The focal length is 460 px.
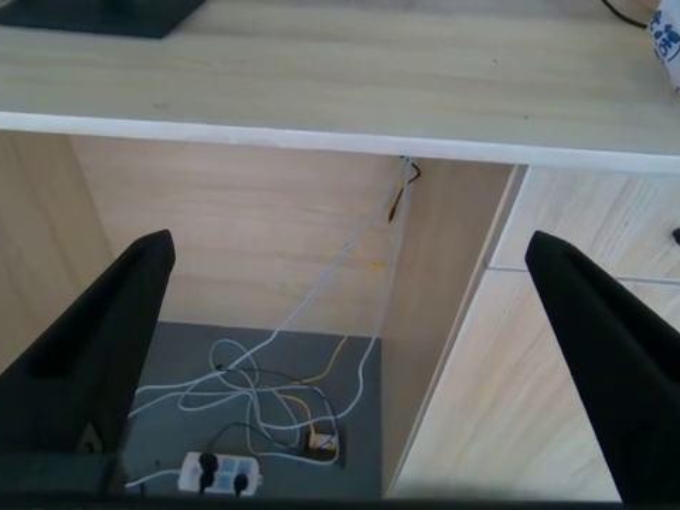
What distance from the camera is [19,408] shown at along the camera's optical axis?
7.1 centimetres

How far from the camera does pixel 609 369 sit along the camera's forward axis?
0.09 metres

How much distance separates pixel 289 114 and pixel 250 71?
10.1cm

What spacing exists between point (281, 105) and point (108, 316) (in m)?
0.36

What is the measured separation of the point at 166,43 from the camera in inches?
20.51

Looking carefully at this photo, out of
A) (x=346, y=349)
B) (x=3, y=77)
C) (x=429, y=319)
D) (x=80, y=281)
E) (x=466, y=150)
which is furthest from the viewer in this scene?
(x=346, y=349)

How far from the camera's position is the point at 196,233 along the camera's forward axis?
1.10m

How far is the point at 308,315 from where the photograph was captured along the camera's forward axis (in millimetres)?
1306

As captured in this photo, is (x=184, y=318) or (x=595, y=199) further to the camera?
(x=184, y=318)

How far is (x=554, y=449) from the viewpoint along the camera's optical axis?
784 mm

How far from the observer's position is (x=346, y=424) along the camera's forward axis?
3.831 ft

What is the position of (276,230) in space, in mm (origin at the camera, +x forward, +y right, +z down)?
(1092, -147, -57)

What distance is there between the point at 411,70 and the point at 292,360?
3.103 ft

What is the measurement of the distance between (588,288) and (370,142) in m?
0.31

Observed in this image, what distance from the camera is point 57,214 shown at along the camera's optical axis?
918 millimetres

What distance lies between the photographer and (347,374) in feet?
4.11

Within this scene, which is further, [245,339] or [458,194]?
[245,339]

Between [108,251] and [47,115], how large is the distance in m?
0.82

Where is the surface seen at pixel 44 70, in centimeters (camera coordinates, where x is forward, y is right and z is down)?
(45.5, -29.6, -18.6)

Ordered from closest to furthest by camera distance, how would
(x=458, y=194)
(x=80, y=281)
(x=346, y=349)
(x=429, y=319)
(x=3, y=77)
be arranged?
(x=3, y=77), (x=458, y=194), (x=429, y=319), (x=80, y=281), (x=346, y=349)

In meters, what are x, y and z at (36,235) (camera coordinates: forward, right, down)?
(0.867, -0.584, -0.037)

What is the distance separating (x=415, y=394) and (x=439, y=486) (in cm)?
27.6

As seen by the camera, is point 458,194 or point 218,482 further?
point 218,482
